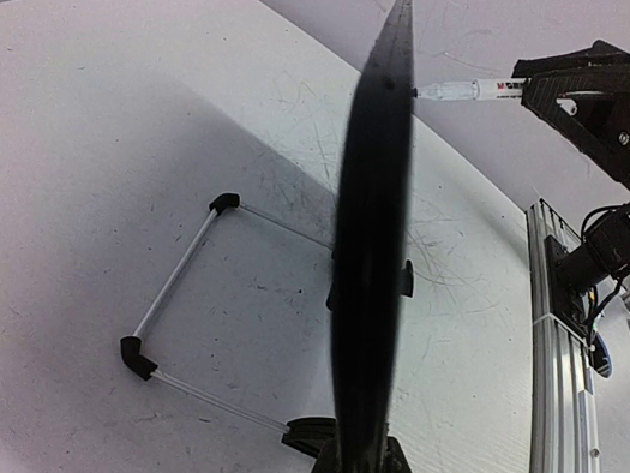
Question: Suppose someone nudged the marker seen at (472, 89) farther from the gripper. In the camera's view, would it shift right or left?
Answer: Right.

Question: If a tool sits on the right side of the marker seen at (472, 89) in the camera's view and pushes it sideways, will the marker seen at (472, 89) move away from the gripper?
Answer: No.

